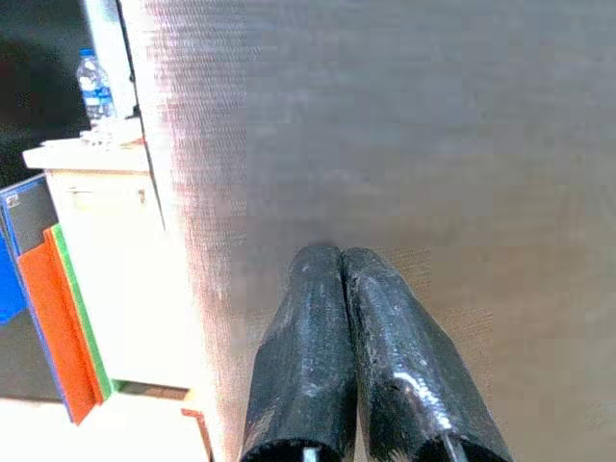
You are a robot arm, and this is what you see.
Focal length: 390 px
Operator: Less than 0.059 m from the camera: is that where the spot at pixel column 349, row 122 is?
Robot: nope
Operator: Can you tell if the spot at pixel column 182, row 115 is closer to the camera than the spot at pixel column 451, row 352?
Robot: nope
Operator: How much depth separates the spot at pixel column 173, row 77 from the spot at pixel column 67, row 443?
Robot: That's about 0.921 m.
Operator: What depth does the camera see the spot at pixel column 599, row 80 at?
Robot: Maybe 0.111 m.
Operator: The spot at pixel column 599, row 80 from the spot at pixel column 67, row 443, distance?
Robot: My estimate is 1.305 m.
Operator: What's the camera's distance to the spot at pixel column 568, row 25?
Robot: I'd say 0.106 m.
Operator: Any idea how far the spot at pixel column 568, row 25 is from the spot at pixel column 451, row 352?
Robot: That's roughly 0.099 m.
